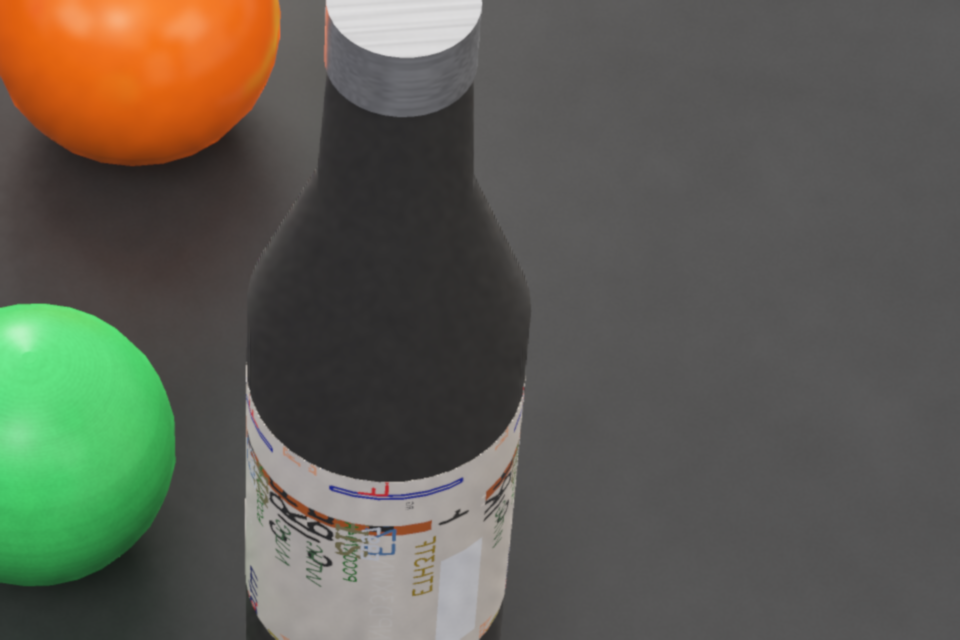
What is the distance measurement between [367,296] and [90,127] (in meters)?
0.216

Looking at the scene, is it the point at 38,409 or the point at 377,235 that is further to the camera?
the point at 38,409

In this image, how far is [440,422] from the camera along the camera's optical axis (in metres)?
0.814

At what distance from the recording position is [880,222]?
1029mm

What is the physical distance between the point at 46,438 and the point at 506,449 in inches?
4.63

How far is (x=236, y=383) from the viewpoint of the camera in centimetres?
98.6

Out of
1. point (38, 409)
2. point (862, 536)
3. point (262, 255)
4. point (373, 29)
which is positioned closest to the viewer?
point (373, 29)

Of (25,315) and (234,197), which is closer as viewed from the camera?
(25,315)

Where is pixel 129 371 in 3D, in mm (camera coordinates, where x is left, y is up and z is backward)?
(82, -12, -914)

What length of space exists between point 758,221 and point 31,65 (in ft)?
0.636

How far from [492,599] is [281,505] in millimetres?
64

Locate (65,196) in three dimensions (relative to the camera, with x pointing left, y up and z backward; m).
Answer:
(0.108, 0.032, -1.021)

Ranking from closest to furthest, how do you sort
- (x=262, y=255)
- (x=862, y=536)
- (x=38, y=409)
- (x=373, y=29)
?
1. (x=373, y=29)
2. (x=262, y=255)
3. (x=38, y=409)
4. (x=862, y=536)

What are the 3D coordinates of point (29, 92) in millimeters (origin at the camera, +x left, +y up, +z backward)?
(114, 58, -994)

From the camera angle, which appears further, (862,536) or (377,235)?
(862,536)

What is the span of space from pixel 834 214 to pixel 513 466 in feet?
0.662

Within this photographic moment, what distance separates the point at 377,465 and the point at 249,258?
199 mm

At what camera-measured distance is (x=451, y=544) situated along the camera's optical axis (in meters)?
0.851

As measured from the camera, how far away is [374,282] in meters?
0.792

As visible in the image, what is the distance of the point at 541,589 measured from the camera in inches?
37.45

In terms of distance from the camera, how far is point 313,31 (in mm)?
1062

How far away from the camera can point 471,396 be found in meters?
0.813

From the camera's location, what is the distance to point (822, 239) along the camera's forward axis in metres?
1.025
